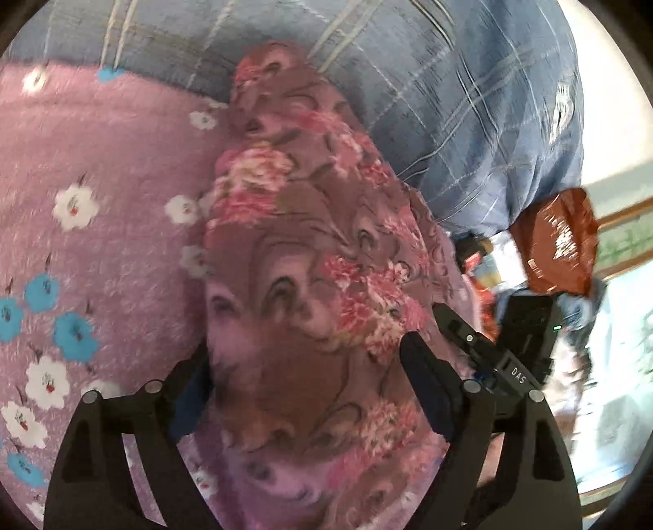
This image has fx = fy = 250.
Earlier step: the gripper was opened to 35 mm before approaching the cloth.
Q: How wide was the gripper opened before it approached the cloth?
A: It was opened to 35 mm.
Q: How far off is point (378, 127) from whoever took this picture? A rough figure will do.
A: 21 centimetres.
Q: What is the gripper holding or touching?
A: Pink floral cloth, between its jaws
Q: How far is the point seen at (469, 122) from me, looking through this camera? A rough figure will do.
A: 21 centimetres.
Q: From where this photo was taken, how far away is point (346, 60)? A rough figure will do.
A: 15 centimetres.
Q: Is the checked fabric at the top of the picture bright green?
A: No, the checked fabric is blue.
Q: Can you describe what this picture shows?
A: Black gripper jaws reach toward a bunched-up pink floral cloth lying on mauve flowered fabric, with blue checked fabric behind it and a cluttered area off to the right.
